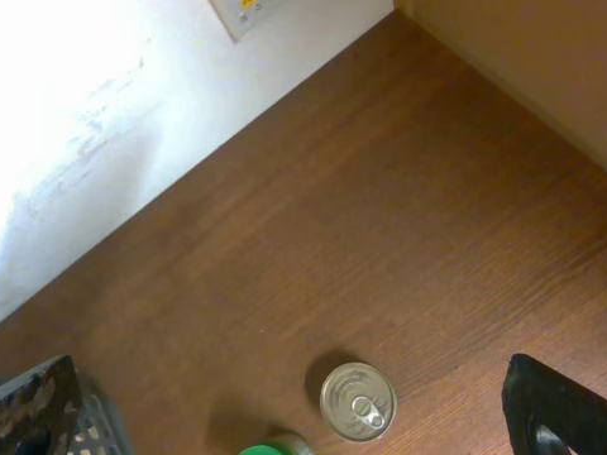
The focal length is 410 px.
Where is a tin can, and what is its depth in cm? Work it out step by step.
Position in the image: (358, 397)
Edge pixels: (333, 427), (383, 377)
Size in the image = √((383 - 333)² + (427 - 377)²) = 71 px
Actual size ≈ 7.1 cm
Depth = focal length · actual size / size in the image = 410 · 7.1 / 71 = 41.0 cm
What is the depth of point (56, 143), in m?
0.452
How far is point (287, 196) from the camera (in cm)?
54.5
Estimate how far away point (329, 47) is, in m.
0.578
